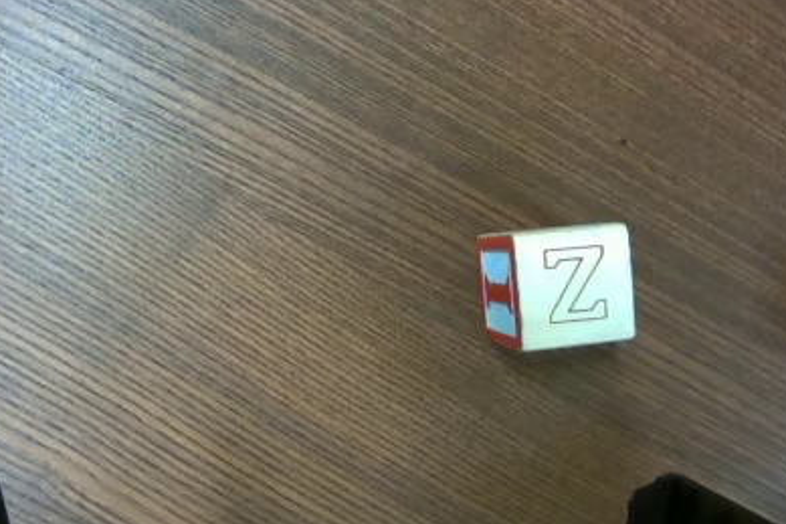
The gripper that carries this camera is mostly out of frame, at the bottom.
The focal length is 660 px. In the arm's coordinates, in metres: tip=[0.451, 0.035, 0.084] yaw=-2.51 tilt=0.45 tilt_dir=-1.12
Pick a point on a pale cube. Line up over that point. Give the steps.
Pale cube: at (556, 270)
Going straight down, the gripper lands at: (300, 390)
Offset right in the image ≈ 0.062 m
Offset up in the image ≈ 0.035 m
Image right, in the arm's axes = (cos(yaw), sin(yaw)) = (cos(-2.51), sin(-2.51)) = (-0.807, -0.590)
Image up, in the arm's axes = (-sin(yaw), cos(yaw)) = (0.590, -0.807)
Move = offset right × image right + offset up × image up = 0.062 × (-0.807, -0.590) + 0.035 × (0.590, -0.807) = (-0.029, -0.065) m
Goal = tip + move = (0.451, 0.035) + (-0.029, -0.065) = (0.422, -0.030) m
Length of the move = √((-0.029)² + (-0.065)²) = 0.071 m
Lined up before the move (within 0.02 m)? 0.071 ≥ 0.02, so no
